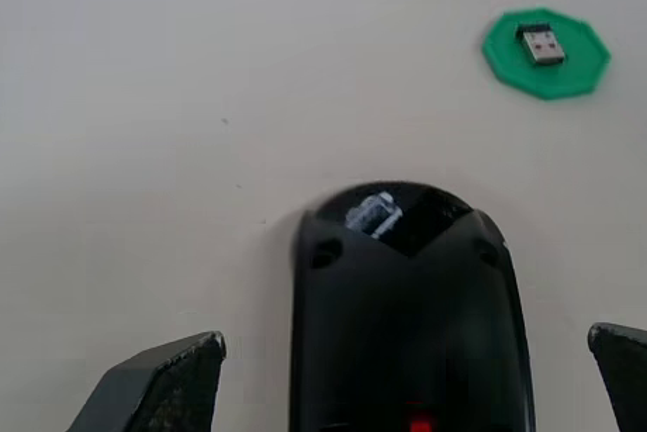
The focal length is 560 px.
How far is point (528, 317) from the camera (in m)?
0.161
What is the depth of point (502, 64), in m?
0.206
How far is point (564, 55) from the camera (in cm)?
21.1
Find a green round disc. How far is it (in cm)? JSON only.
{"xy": [575, 76], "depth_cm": 20.6}
